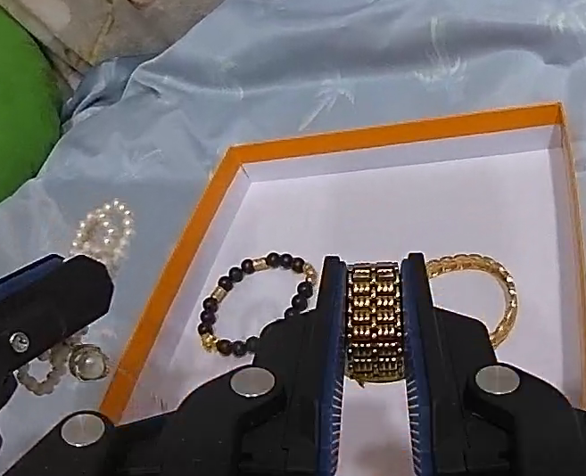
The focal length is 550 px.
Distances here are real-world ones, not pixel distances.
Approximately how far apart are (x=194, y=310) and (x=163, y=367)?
0.039 metres

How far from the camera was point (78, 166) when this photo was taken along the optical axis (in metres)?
0.453

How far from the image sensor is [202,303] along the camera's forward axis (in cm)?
30.0

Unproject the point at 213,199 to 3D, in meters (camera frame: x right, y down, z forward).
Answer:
(-0.049, -0.023, 0.335)

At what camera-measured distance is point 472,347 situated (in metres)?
0.086

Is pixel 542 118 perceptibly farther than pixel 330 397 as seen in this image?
Yes

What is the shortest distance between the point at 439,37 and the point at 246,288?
7.39 inches

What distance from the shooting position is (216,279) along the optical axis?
1.041ft

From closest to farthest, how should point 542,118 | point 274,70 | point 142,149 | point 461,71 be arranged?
1. point 542,118
2. point 461,71
3. point 274,70
4. point 142,149

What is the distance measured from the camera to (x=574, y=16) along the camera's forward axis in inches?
10.31

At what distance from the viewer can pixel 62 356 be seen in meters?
0.158

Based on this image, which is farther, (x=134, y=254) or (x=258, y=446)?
(x=134, y=254)

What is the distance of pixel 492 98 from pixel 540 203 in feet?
0.250

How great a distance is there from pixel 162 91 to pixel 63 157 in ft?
0.364

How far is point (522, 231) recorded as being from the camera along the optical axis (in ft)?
0.833

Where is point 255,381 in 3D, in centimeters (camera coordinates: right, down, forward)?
(-0.6, 2.1, 8.0)

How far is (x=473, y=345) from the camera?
8.7 cm
